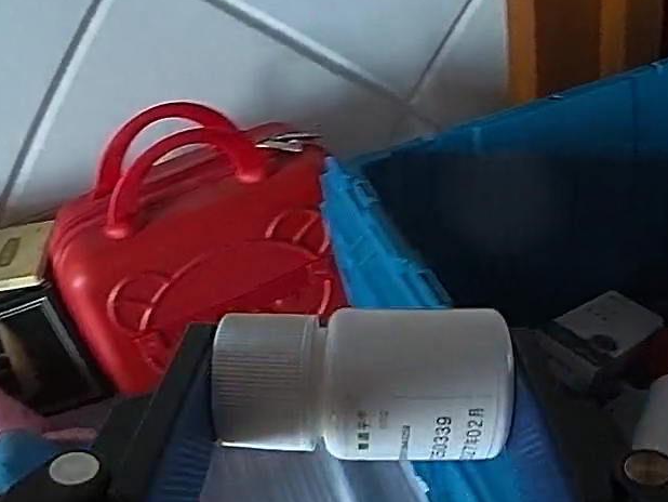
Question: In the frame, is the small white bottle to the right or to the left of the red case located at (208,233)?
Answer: right

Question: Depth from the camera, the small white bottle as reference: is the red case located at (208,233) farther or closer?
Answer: farther

